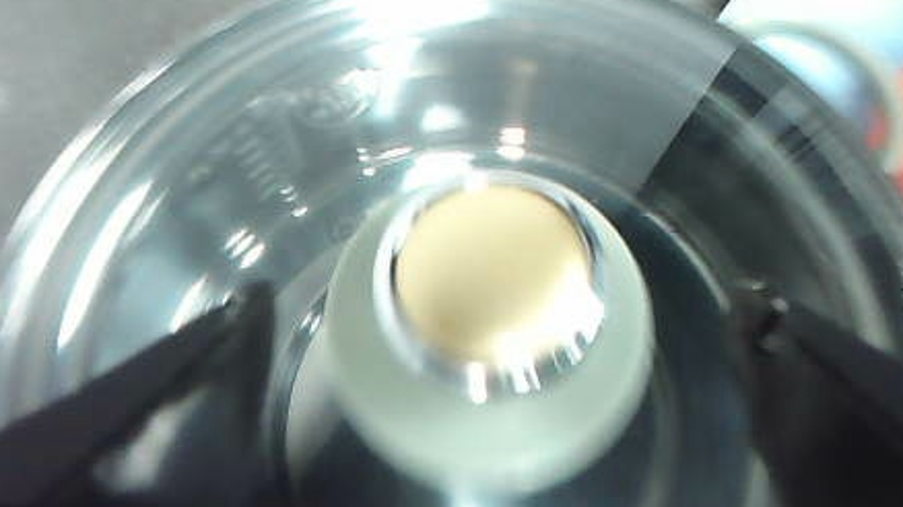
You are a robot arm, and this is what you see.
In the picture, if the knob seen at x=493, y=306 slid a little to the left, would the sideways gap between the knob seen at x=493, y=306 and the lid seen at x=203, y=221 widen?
no
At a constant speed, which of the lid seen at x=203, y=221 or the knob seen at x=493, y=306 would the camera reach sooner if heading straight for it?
the knob
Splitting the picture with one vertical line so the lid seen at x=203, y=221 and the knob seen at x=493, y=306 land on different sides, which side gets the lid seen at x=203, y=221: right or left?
left
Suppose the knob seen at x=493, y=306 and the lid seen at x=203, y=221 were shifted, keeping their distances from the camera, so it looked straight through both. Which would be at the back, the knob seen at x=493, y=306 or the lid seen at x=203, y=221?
the lid
